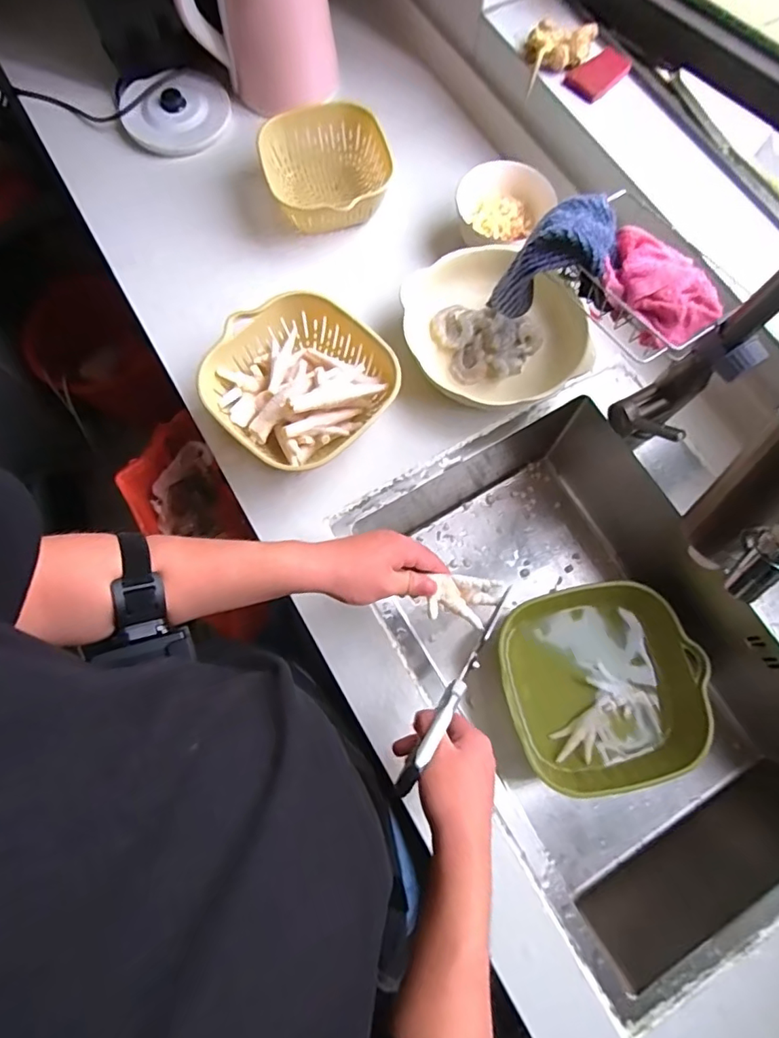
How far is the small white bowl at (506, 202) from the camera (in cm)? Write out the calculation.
Opposite edges: (455, 201), (557, 201)
True size: about 13.6 cm
Size in pixels = 557 - 455 = 102 px
Focal length: about 530 px
Distance from the camera = focal length * true size / size in pixels = 530 * 13.6 / 102 = 70.7 cm
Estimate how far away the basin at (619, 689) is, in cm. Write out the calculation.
Opposite edges: (500, 676), (710, 676)
True size: about 28.0 cm
Size in pixels = 710 - 500 = 210 px
Distance from the camera = focal length * true size / size in pixels = 530 * 28.0 / 210 = 70.7 cm
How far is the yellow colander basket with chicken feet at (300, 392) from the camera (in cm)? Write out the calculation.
Opposite edges: (233, 313), (358, 438)
True size: about 21.1 cm
Size in pixels = sqrt((358 - 233)^2 + (438 - 313)^2) = 177 px
Distance from the camera = focal length * true size / size in pixels = 530 * 21.1 / 177 = 63.2 cm
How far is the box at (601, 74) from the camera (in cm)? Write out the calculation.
Opposite edges: (574, 93), (620, 52)
True size: about 7.9 cm
Size in pixels = sqrt((620 - 574)^2 + (93 - 52)^2) = 62 px
Distance from the camera = focal length * true size / size in pixels = 530 * 7.9 / 62 = 67.5 cm
